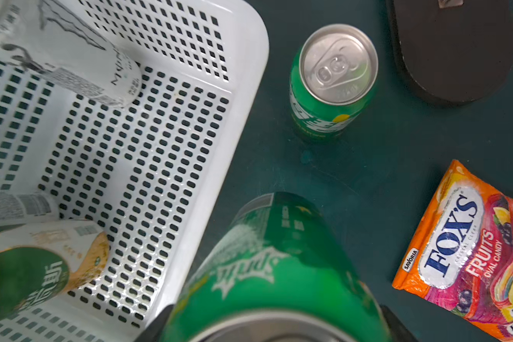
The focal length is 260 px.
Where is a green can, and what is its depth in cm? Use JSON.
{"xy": [335, 63], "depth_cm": 18.9}
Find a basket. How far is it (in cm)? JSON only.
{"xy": [132, 167], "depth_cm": 30.2}
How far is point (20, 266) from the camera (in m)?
0.19
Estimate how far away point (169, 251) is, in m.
0.29
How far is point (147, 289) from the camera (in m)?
0.29
